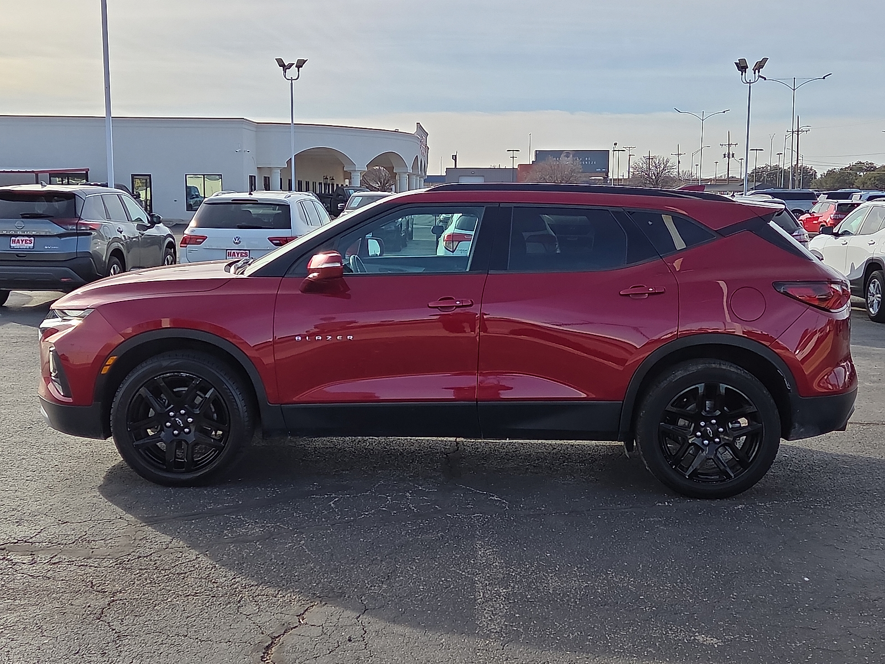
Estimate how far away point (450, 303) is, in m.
5.65
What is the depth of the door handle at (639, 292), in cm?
563.3
